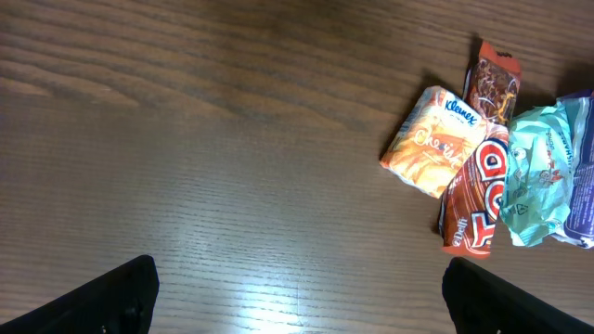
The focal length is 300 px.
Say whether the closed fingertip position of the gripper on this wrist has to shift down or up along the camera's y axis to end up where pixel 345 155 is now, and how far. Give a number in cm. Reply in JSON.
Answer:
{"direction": "up", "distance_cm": 4.4}

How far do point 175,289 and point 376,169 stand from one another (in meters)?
0.195

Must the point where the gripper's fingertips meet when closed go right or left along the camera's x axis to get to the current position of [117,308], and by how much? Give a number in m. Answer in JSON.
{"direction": "left", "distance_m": 0.047}

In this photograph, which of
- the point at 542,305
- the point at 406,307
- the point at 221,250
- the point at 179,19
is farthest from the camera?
the point at 406,307

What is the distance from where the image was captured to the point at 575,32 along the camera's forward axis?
0.869 feet

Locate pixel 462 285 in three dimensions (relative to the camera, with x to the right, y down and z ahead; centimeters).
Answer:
(4.7, 3.4, 8.5)

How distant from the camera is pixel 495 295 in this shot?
2.81 inches

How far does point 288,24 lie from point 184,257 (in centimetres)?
20.4

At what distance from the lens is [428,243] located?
10.77 inches

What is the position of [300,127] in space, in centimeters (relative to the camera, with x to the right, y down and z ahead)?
(0.1, -3.2, 24.4)

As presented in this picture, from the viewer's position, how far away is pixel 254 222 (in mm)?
250

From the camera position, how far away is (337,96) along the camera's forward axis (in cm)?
24.4

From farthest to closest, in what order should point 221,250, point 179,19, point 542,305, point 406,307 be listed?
point 406,307 > point 221,250 > point 179,19 > point 542,305

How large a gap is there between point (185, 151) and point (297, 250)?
123mm

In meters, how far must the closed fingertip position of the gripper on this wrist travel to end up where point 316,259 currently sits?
0.173

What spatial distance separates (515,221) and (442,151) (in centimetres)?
8.7

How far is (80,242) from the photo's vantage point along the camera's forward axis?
9.18 inches

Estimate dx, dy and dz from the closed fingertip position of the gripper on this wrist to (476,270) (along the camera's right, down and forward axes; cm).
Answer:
(4.9, -0.6, -1.5)

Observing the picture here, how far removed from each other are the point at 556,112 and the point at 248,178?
10.10 inches

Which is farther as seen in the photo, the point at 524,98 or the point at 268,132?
the point at 524,98

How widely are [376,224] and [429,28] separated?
0.558 ft

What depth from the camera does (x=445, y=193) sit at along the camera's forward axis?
26.5 centimetres

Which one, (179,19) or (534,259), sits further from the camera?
(534,259)

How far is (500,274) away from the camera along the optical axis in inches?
11.38

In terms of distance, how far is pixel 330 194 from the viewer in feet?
0.837

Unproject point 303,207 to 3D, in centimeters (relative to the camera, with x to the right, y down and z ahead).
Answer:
(0.3, 3.4, 25.4)
